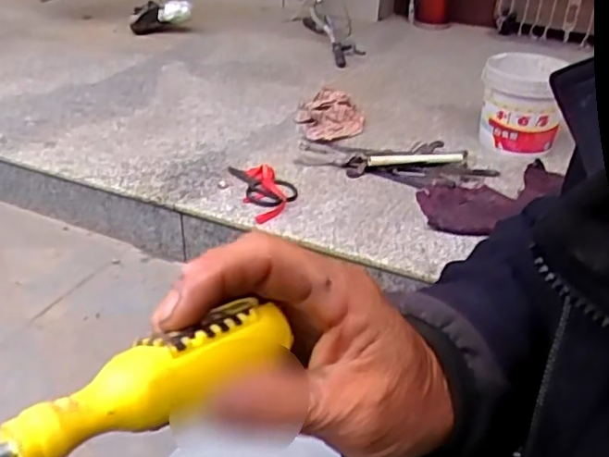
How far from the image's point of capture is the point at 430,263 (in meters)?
1.06

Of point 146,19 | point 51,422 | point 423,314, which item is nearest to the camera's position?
point 51,422

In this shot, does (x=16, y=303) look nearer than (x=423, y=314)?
No

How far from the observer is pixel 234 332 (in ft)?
0.72

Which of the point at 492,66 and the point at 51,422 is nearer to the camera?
the point at 51,422

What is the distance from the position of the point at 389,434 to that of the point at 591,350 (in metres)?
0.08

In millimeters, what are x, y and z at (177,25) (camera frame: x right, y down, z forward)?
(-418, -667, 2067)

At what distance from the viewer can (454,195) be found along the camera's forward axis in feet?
4.02

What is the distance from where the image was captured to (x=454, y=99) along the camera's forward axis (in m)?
1.56

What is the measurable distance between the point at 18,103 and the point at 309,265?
1.64 m

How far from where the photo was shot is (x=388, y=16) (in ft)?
6.97

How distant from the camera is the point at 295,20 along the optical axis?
2.13 m

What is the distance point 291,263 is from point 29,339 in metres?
1.04

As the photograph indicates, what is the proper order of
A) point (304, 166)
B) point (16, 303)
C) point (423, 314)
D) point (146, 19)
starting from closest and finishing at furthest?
point (423, 314) < point (16, 303) < point (304, 166) < point (146, 19)

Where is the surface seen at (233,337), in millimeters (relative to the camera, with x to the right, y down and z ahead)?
(-25, 38, 219)

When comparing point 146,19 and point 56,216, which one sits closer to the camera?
point 56,216

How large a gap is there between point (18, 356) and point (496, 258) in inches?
38.02

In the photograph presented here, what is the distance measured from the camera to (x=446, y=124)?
1.47 meters

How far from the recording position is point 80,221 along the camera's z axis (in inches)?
55.49

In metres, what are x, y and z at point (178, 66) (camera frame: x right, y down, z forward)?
(-0.373, -0.479, 1.858)

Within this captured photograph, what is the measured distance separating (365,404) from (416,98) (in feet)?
4.74

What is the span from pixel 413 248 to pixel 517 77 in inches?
17.73

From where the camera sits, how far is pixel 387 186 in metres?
1.27
